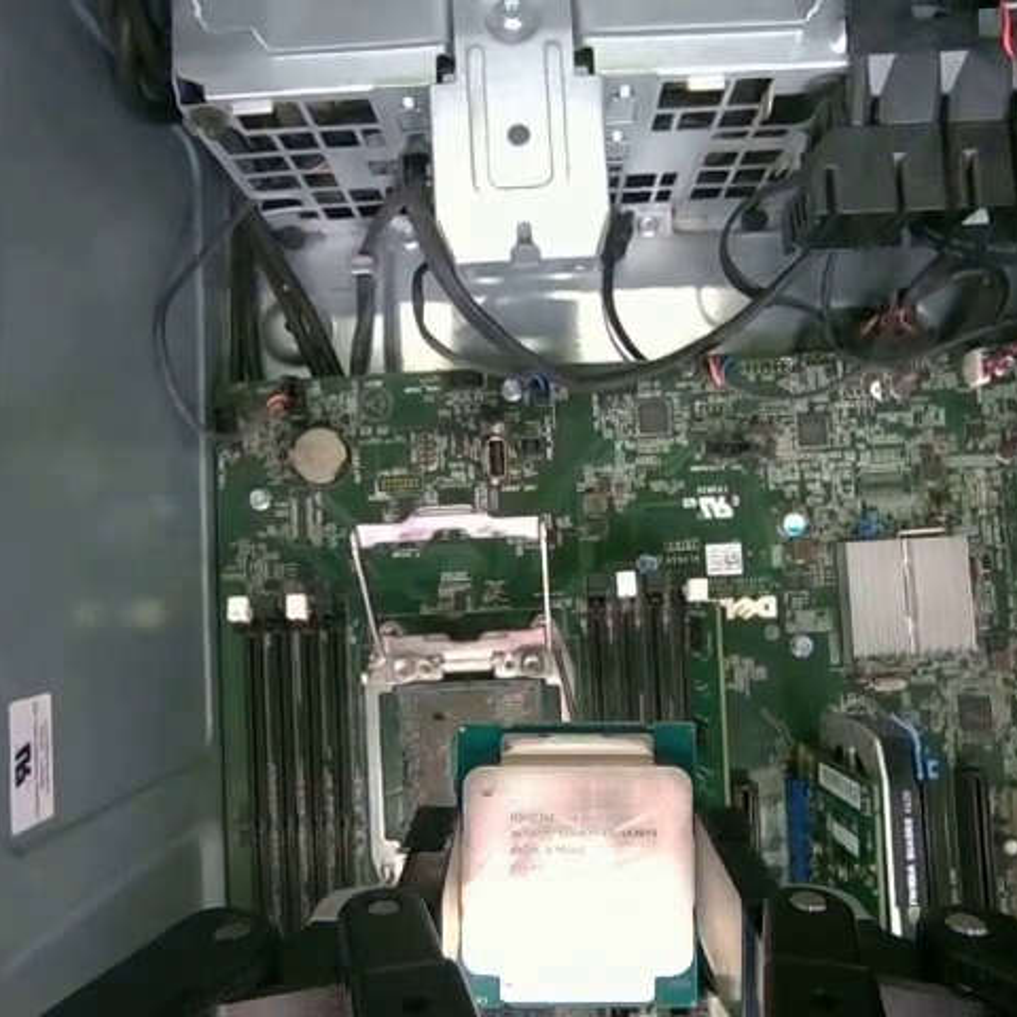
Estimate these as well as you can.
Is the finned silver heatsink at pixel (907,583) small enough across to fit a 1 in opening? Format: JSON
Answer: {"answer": false}
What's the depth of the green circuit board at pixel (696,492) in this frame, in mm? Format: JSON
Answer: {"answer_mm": 308}
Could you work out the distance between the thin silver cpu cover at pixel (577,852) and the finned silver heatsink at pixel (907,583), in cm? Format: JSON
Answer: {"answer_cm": 19.4}
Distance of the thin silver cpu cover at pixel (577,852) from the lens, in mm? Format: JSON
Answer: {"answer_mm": 152}
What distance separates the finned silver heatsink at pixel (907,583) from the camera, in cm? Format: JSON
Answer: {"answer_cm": 29.6}
